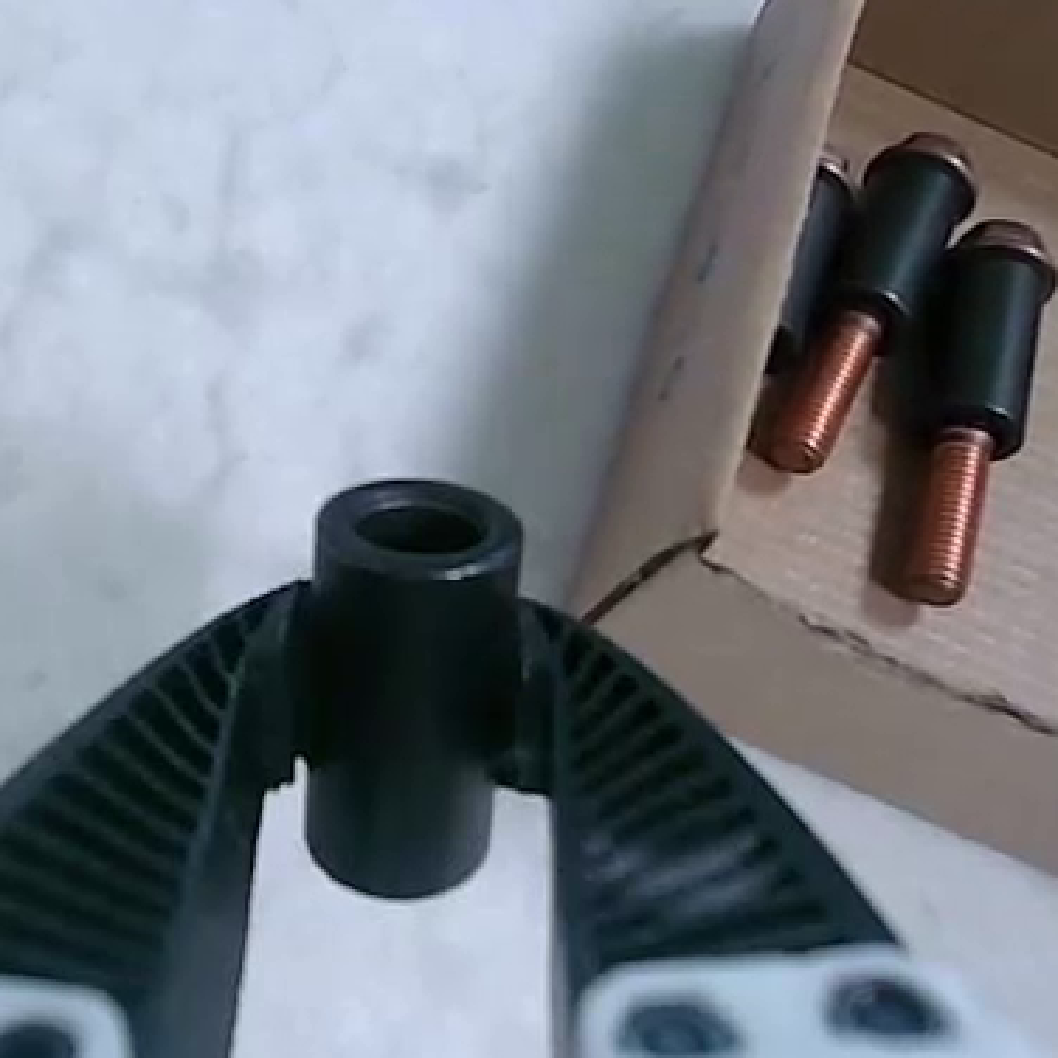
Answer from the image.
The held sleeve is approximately twenty-one millimetres in width.
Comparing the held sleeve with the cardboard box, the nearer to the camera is the held sleeve.
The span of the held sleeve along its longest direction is forty-one millimetres.
